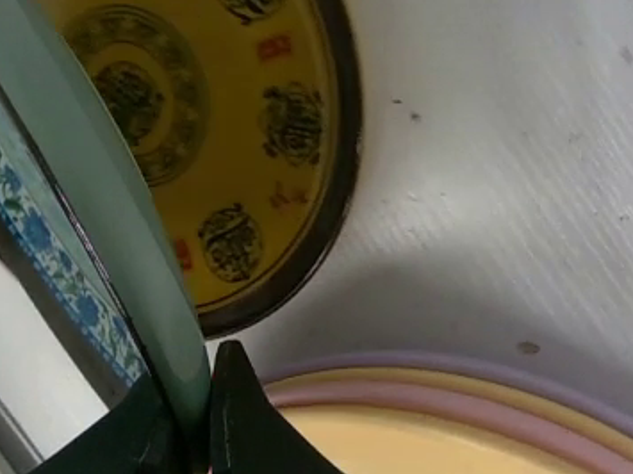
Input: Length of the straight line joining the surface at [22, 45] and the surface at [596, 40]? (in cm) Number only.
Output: 12.8
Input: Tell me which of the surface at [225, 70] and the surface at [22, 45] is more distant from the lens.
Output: surface at [225, 70]
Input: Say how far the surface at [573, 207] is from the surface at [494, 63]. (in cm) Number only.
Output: 4.0
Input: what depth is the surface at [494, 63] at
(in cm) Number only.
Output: 17.6
